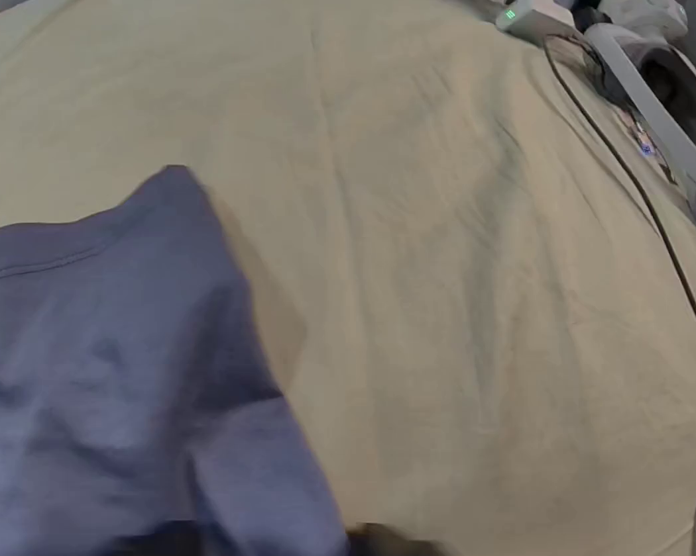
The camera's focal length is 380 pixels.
the spot at (136, 218) distance from lens = 0.143 m
farther from lens, the spot at (65, 521) or the spot at (46, 136) = The spot at (46, 136)
the spot at (65, 521) / the spot at (250, 193) distance = 0.147 m
the spot at (506, 93) distance from viewpoint = 0.265 m
viewer distance to the spot at (539, 269) = 0.166 m
the spot at (419, 231) camera depth = 0.161 m
the spot at (250, 193) observed depth = 0.156 m
the spot at (419, 231) to the spot at (506, 93) dist = 0.190 m
